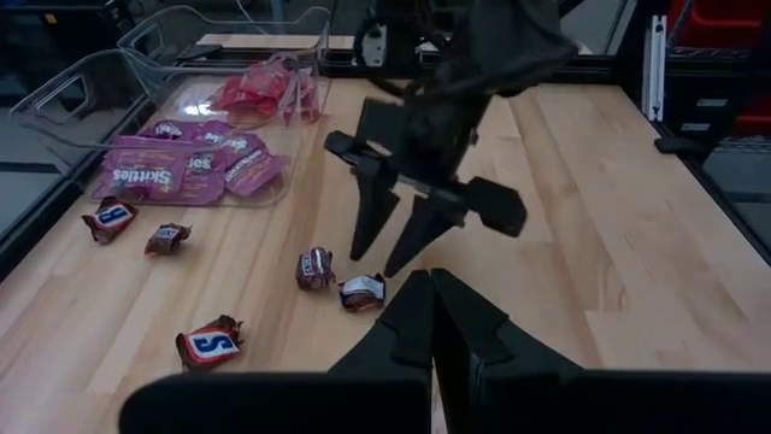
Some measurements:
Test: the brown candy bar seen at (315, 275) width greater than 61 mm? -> no
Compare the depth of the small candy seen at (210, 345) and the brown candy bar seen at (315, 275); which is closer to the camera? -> small candy
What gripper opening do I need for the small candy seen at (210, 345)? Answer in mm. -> 30
